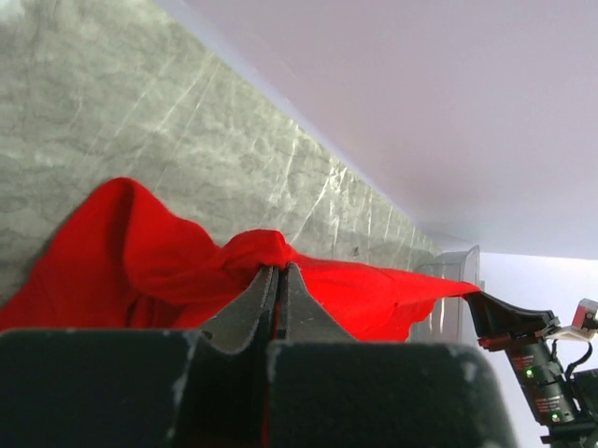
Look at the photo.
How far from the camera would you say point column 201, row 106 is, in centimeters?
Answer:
Looks like 22.1 centimeters.
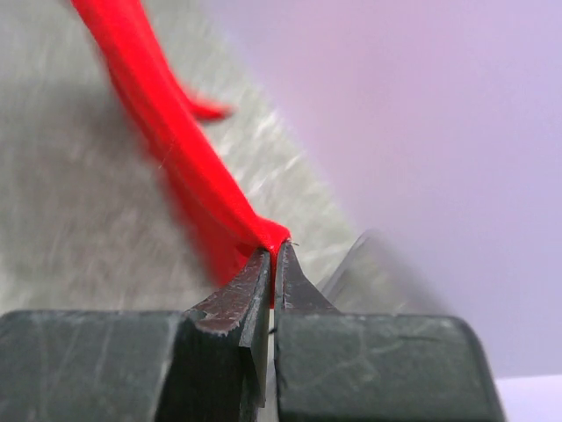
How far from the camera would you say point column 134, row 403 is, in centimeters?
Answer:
Looks like 2.9 centimeters.
